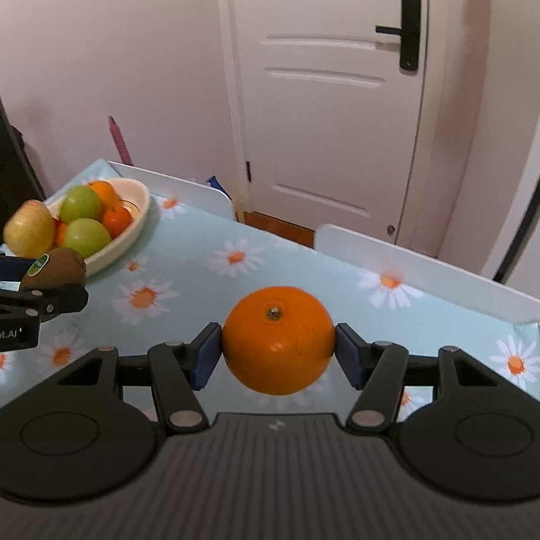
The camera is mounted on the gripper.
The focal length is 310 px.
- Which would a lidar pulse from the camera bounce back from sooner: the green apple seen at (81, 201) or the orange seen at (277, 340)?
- the orange
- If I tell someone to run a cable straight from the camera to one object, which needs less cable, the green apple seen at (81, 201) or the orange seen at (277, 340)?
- the orange
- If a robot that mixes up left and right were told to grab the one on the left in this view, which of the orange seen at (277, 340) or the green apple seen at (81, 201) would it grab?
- the orange
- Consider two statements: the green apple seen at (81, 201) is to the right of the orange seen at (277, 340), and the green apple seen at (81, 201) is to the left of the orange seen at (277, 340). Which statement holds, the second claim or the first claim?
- the second claim
